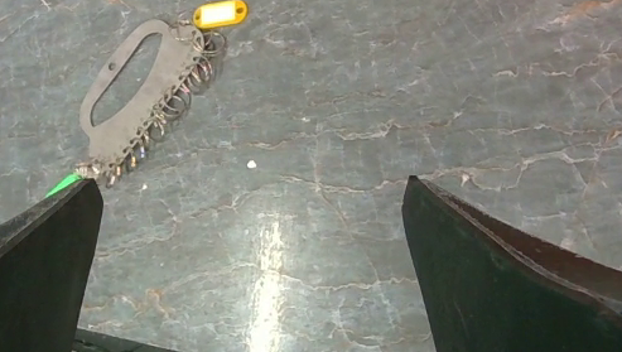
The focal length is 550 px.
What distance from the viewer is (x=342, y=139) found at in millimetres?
410

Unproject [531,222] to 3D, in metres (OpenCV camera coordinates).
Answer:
(0.141, 0.029, 0.370)

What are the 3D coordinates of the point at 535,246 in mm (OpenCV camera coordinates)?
(39, 12, 102)

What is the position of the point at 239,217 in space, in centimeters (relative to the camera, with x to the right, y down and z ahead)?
(-5.7, 3.2, 42.5)

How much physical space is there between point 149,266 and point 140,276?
1.2cm

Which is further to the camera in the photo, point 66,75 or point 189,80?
point 66,75

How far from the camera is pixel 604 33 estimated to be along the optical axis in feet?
1.216

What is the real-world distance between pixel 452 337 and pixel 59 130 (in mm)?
453

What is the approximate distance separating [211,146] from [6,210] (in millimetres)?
218

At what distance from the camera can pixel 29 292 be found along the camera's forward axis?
100 mm

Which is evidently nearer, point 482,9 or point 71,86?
point 482,9

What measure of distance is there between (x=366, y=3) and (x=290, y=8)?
62 millimetres

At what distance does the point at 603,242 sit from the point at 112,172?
1.208ft

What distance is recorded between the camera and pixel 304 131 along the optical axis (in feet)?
1.373

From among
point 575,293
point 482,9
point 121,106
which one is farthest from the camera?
point 121,106

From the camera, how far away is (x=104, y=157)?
1.522 feet

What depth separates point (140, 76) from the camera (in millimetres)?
466

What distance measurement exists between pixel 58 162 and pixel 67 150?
14mm

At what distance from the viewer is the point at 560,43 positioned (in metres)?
0.378

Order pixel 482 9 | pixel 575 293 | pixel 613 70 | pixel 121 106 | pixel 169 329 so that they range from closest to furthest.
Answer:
pixel 575 293 < pixel 613 70 < pixel 482 9 < pixel 169 329 < pixel 121 106

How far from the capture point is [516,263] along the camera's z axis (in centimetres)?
9.2

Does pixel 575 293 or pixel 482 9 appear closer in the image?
pixel 575 293

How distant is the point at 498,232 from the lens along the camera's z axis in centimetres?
10.9
